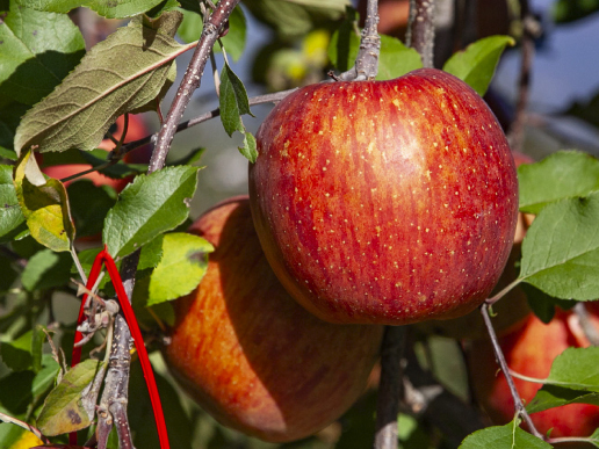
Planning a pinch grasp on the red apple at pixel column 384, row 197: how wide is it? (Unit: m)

0.077 m.

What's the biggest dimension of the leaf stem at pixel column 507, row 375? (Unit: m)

0.046 m.

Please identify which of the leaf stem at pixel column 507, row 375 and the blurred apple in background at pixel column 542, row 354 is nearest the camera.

The leaf stem.

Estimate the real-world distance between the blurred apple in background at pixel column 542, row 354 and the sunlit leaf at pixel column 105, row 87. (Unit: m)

0.228 m.

